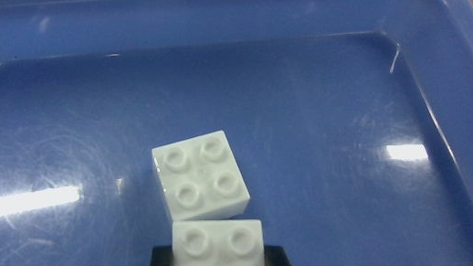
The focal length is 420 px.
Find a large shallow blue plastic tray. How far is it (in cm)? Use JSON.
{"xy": [39, 92], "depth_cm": 21.0}
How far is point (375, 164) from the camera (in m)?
0.196
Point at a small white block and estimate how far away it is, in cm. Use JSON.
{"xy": [199, 175], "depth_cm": 17.0}
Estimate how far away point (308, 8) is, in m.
0.220
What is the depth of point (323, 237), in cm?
17.9
